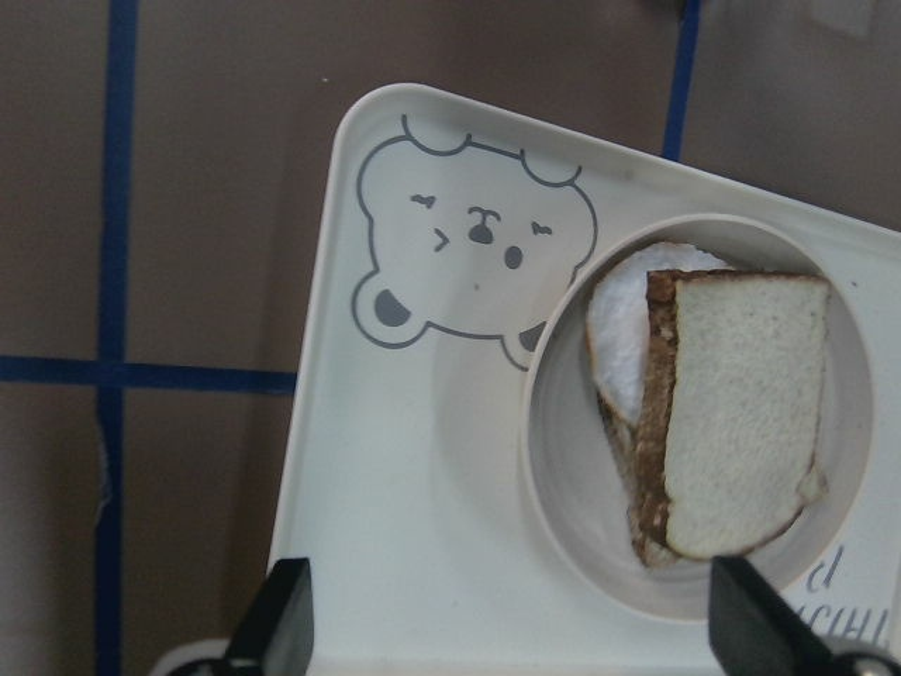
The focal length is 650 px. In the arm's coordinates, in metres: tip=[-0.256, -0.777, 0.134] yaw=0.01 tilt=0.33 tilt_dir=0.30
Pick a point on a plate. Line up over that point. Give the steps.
Plate: pixel (577, 492)
Going straight down, the gripper lands at: (390, 465)
Error right in the image: about 0.092 m
Error up in the image: about -0.020 m
Image right, in the arm's axes = (cos(yaw), sin(yaw)) = (cos(0.01), sin(0.01)) = (1.000, 0.010)
Image up, in the arm's axes = (-sin(yaw), cos(yaw)) = (-0.010, 1.000)
Move = error right * image right + error up * image up = 0.092 * (1.000, 0.010) + (-0.020) * (-0.010, 1.000) = (0.092, -0.019) m
Target = tip + move = (-0.256, -0.777) + (0.092, -0.019) = (-0.164, -0.796) m
Distance to move = sqrt(0.092^2 + (-0.019)^2) = 0.094 m
Lined up to begin with (within 0.02 m)? 0.094 >= 0.02, so no
